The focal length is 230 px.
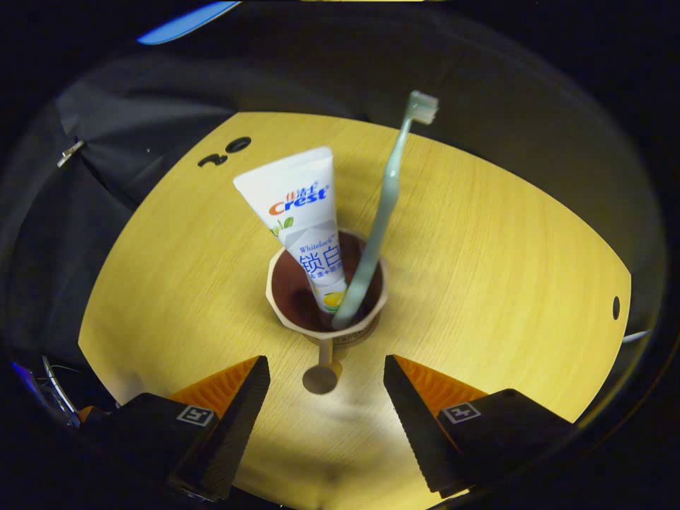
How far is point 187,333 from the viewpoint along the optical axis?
24.7 centimetres

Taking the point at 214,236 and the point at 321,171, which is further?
the point at 214,236

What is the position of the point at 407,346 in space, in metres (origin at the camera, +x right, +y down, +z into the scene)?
(0.078, 0.115, 0.229)

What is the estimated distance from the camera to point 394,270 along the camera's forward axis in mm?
263

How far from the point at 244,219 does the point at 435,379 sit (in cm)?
31.5

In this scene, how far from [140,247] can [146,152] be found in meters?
0.431

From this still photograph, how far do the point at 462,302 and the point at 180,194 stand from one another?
0.507 m

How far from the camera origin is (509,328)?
220mm

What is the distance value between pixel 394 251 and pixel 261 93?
0.452 metres

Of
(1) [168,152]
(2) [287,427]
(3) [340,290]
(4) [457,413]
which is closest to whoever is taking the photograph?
(4) [457,413]

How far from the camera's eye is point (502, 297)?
23.7cm

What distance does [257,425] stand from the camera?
19.6 centimetres

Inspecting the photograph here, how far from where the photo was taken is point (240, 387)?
3.67 inches

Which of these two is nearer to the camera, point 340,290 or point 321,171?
point 321,171

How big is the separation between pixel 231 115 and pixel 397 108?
438mm

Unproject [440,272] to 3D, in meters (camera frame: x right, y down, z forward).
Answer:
(0.124, 0.023, 0.258)

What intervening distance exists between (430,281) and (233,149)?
0.444 meters

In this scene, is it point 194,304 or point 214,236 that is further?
point 214,236

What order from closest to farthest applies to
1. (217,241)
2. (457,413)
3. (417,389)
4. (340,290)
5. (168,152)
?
(457,413), (417,389), (340,290), (217,241), (168,152)

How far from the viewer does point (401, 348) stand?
22.9 centimetres

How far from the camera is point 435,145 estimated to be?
0.337 meters

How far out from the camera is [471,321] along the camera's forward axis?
0.231 meters

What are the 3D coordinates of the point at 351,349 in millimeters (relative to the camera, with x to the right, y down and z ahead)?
(14, 119, 232)
